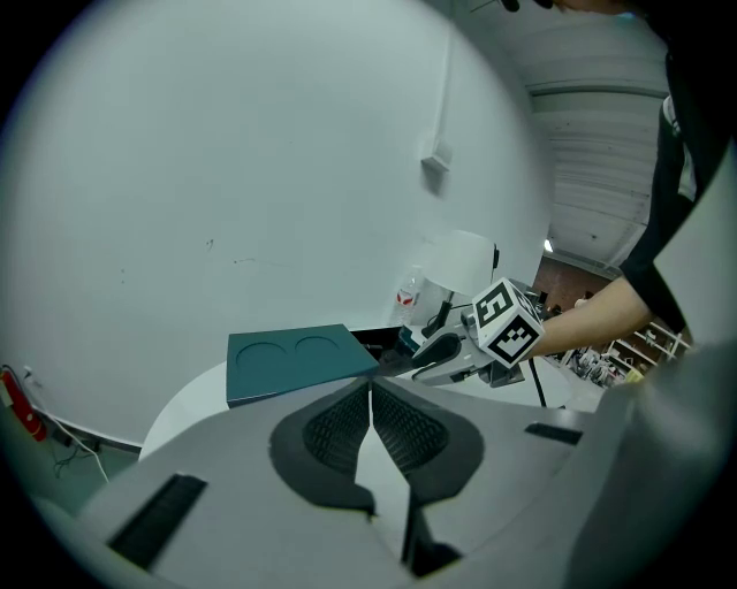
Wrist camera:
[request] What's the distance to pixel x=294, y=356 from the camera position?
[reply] From the viewpoint of this photo, pixel x=294, y=356 is 10.5 inches away.
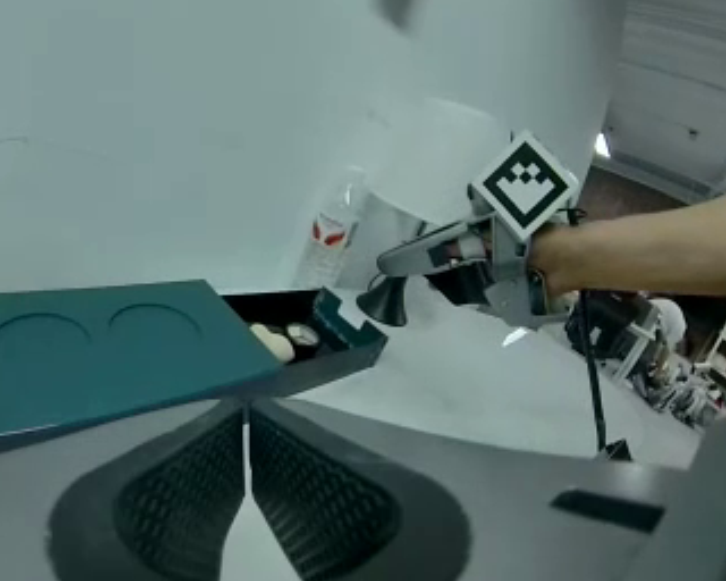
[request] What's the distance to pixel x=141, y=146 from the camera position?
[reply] From the viewpoint of this photo, pixel x=141, y=146 is 11.6 inches away.
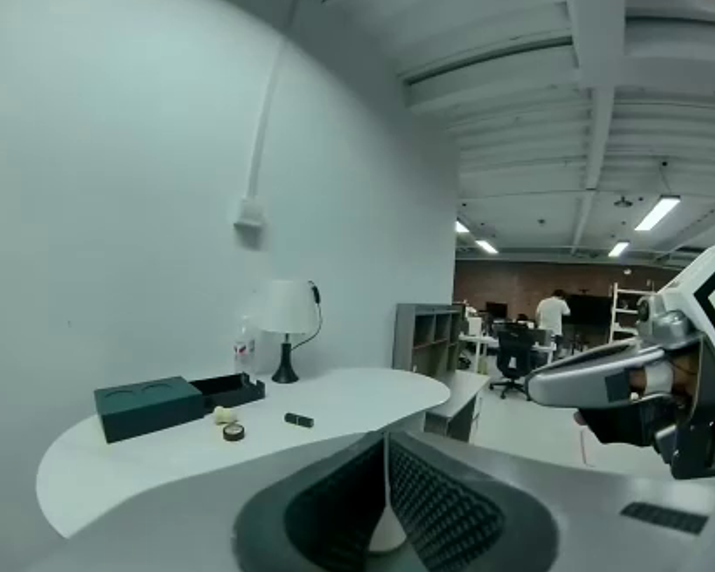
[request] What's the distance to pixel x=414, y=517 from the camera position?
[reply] From the viewpoint of this photo, pixel x=414, y=517 is 3.0 inches away.
